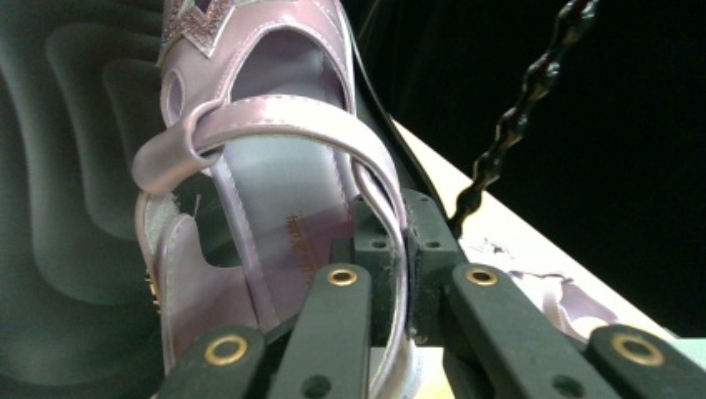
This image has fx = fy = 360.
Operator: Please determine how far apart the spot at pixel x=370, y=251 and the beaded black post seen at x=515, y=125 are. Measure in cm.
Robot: About 15.3 cm.
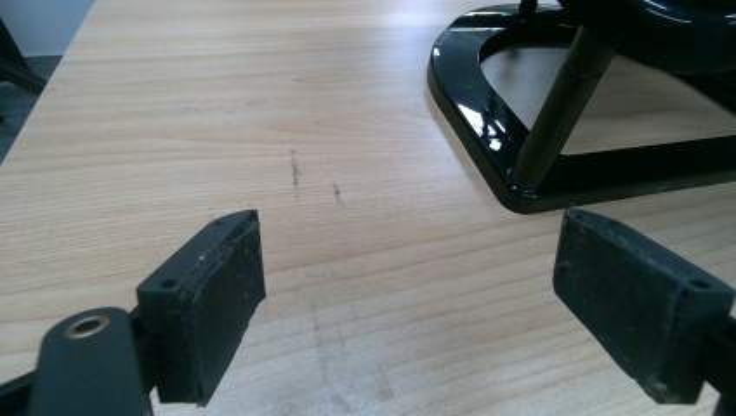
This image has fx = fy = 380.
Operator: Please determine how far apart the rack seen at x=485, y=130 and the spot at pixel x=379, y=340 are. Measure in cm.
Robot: About 14.3 cm.
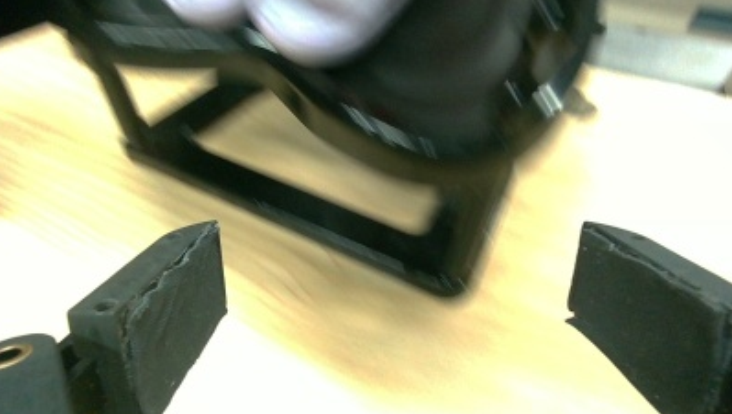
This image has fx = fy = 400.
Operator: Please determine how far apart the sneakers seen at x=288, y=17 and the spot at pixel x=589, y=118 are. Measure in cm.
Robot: About 29.8 cm.
